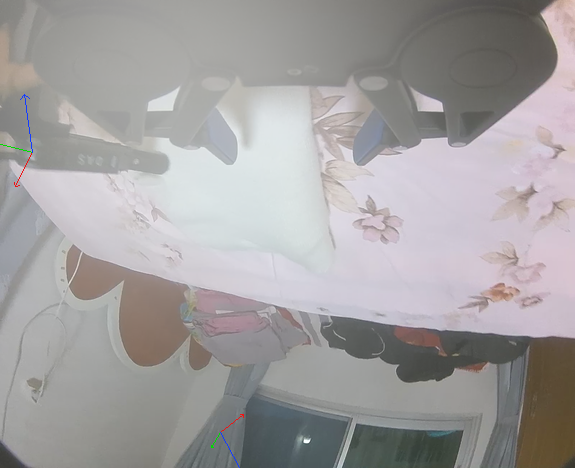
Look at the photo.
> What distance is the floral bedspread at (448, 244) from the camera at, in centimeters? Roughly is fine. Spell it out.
Twenty-four centimetres.
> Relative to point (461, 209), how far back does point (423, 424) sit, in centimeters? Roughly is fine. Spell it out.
One hundred one centimetres.
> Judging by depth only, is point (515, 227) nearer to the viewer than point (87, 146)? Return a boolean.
False
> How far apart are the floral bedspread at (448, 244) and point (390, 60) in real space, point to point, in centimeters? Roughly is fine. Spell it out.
Twenty-four centimetres.
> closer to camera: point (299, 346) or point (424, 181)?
Point (424, 181).
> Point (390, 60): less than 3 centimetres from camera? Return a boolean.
False
